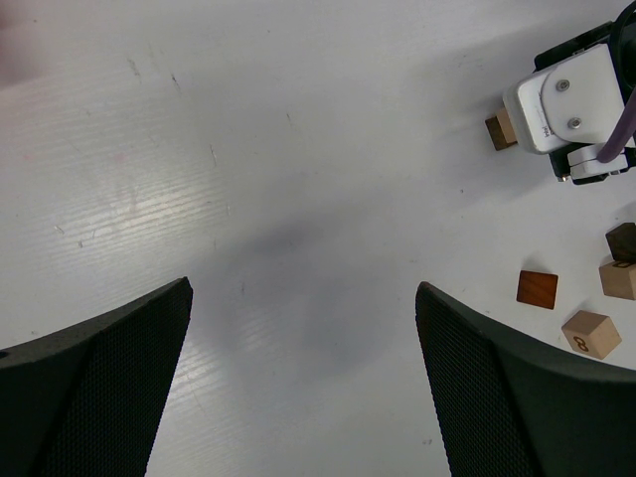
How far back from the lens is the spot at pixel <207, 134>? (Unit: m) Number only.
0.284
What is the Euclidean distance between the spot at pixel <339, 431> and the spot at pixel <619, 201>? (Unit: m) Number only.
0.358
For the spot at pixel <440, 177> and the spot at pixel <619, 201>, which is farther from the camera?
spot at pixel <619, 201>
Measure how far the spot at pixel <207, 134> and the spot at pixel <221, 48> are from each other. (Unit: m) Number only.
0.065
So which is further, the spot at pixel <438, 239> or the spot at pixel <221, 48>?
spot at pixel <438, 239>
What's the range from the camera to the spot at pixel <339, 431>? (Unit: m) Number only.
0.317
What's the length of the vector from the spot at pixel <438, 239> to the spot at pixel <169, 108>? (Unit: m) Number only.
0.239
